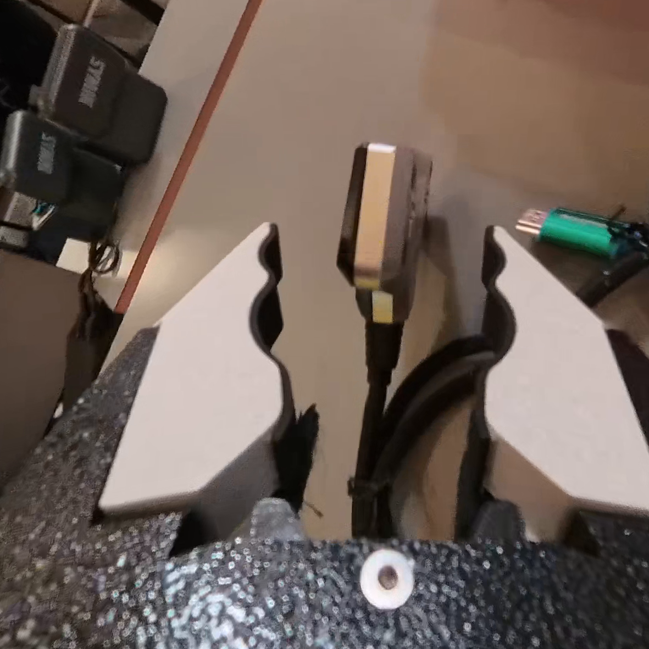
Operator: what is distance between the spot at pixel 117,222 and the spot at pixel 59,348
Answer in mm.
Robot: 138 millimetres
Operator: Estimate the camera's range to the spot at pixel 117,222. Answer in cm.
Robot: 42.7 centimetres
